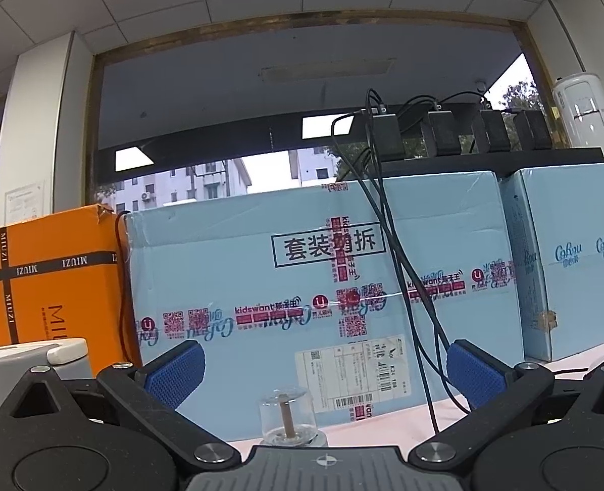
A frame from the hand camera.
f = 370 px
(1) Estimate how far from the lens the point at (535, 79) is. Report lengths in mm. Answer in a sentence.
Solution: The point at (535, 79) sits 2285 mm from the camera.
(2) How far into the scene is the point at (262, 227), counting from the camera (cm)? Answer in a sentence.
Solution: The point at (262, 227) appears at a camera distance of 41.7 cm.
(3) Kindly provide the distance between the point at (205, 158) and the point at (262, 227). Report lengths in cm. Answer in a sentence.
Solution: The real-world distance between the point at (205, 158) and the point at (262, 227) is approximately 349.7 cm.
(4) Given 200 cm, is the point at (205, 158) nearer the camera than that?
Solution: no
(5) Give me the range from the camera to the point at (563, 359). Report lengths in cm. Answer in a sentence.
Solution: The distance from the camera to the point at (563, 359) is 41.0 cm.
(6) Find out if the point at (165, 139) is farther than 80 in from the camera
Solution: yes
